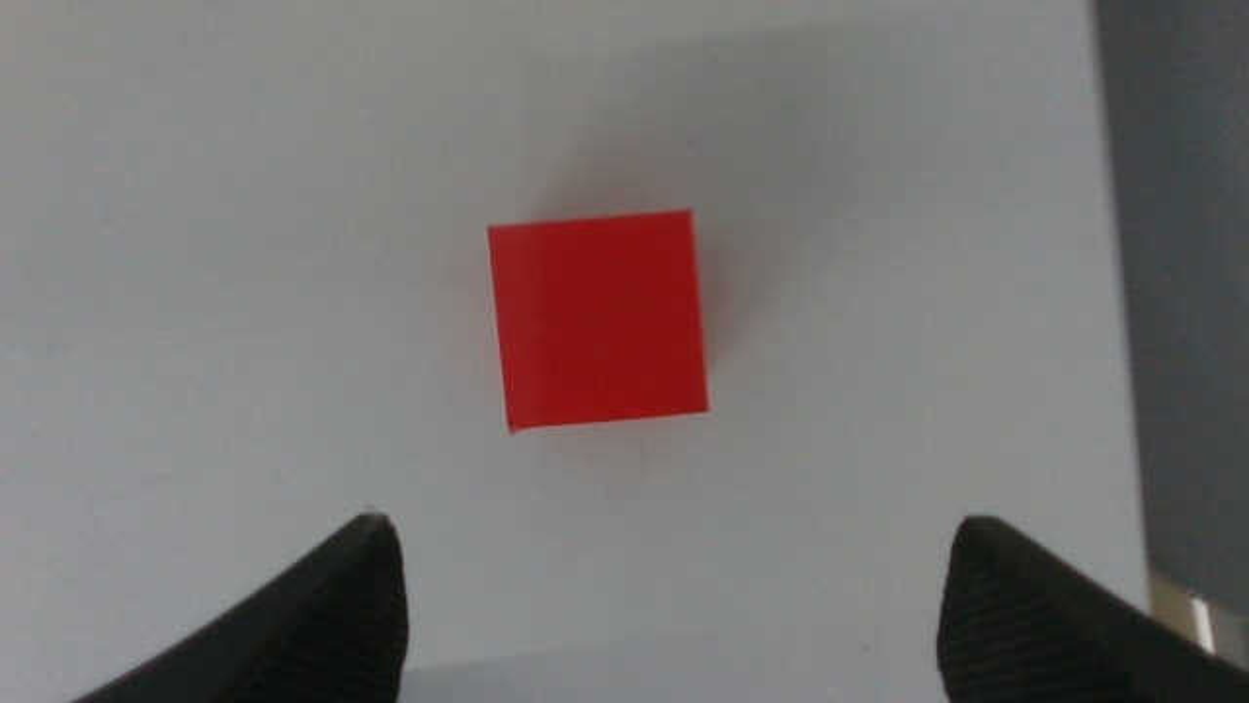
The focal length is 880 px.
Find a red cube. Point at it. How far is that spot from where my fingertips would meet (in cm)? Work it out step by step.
Where the fingertips would meet: at (674, 584), depth ≈ 11.9 cm
Red cube: at (598, 319), depth ≈ 21.2 cm
Ahead = object depth − fingertip depth = 21.2 − 11.9 = 9.3 cm
Right of the fingertips ≈ -1.3 cm
Down from the fingertips ≈ -3.9 cm
Distance = √(ahead² + right² + down²) = √(9.3² + (-1.3)² + (-3.9)²) = 10.2 cm
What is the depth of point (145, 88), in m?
0.257
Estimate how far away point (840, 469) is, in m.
0.266
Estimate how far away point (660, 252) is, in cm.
21.0
